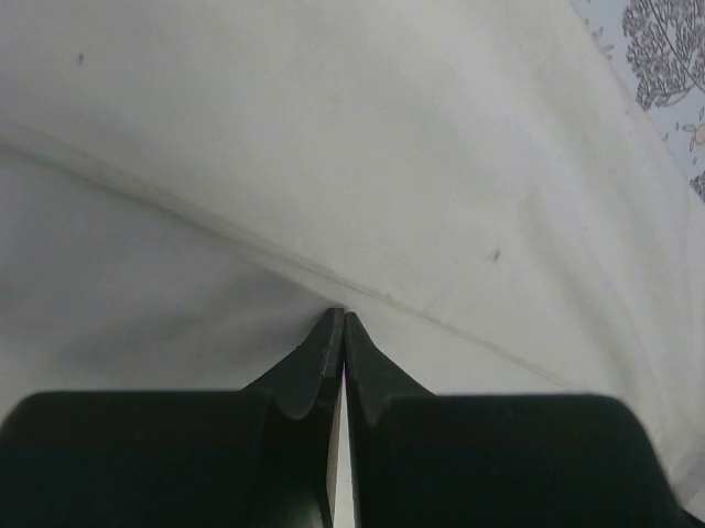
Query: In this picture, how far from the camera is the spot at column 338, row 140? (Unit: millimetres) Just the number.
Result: 135
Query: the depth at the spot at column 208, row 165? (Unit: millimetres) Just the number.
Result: 124
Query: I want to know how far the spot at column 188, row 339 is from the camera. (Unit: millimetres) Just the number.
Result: 139
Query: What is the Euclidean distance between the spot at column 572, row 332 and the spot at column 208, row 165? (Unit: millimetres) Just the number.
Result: 182
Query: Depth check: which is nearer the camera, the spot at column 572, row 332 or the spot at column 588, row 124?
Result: spot at column 588, row 124
